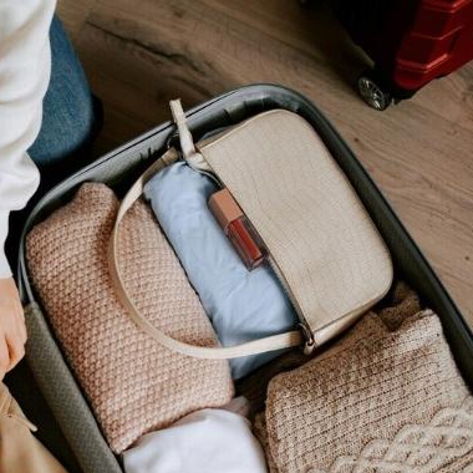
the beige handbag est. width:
250 mm.
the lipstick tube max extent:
83 mm.
